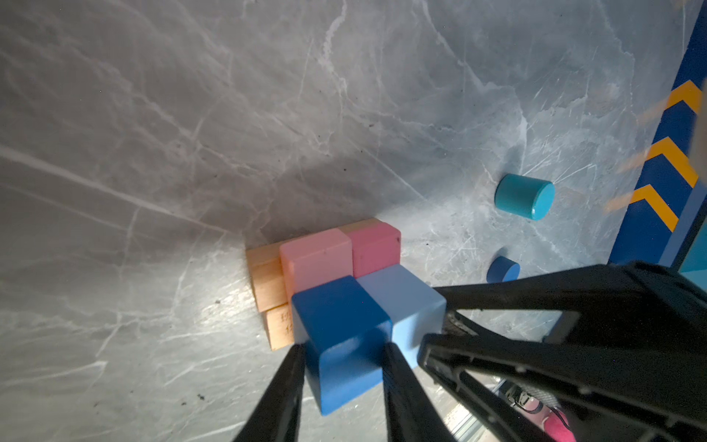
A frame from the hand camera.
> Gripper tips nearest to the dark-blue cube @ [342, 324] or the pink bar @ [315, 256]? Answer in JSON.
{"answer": "dark-blue cube"}
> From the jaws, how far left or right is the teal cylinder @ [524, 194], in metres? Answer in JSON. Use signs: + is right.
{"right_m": 0.142}
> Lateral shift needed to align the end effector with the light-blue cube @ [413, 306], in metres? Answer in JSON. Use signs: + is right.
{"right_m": 0.029}
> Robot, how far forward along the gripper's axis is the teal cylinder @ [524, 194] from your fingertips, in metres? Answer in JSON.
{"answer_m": 0.117}
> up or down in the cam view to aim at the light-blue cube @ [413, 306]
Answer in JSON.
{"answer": "up"}
